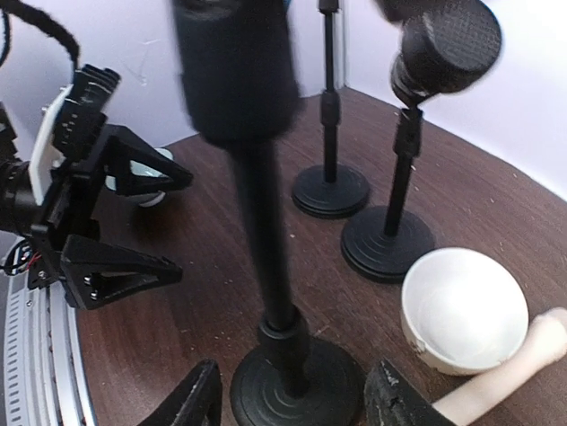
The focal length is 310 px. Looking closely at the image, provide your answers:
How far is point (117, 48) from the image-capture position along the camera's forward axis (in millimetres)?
480

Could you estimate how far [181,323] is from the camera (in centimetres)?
28.9

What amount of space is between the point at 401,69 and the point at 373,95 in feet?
1.97

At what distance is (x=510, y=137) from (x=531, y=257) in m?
0.27

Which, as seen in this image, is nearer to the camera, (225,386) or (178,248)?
(225,386)

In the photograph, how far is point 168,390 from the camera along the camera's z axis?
0.773 feet

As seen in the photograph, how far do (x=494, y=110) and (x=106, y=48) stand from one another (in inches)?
29.78

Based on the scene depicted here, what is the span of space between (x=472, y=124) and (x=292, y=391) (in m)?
0.58

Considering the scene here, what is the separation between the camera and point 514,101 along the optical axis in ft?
1.34

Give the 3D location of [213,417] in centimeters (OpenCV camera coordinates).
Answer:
(-2.4, 6.8, 8.5)

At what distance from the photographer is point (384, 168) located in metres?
0.46

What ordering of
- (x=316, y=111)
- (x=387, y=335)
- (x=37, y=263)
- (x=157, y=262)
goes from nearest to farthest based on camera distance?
(x=157, y=262), (x=387, y=335), (x=37, y=263), (x=316, y=111)

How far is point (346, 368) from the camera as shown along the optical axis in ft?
0.76

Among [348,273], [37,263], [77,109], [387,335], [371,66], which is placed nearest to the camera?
[77,109]

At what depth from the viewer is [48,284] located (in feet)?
1.08

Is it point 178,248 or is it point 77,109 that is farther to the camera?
point 178,248

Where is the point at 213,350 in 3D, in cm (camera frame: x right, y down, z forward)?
(-6.7, 13.1, 26.7)

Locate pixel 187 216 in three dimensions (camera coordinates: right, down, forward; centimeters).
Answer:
(-13.6, 0.5, 41.6)

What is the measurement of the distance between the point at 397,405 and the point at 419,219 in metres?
0.32

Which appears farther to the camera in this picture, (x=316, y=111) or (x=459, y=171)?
(x=316, y=111)

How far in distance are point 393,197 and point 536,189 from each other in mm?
335

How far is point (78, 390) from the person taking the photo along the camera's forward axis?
228 mm

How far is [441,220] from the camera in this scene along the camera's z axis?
36.4 cm
